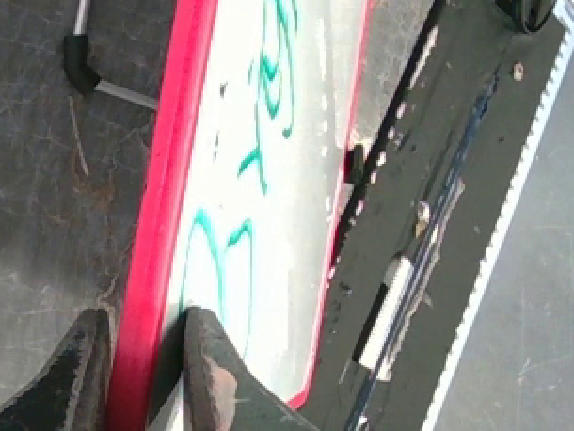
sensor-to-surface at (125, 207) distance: 0.364 m
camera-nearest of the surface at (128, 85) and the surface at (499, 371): the surface at (128, 85)
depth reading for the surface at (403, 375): 0.494 m
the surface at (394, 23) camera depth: 0.489 m
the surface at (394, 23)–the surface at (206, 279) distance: 0.367 m
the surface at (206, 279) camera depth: 0.152 m
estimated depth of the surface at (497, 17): 0.553 m
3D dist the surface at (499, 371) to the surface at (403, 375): 0.097 m
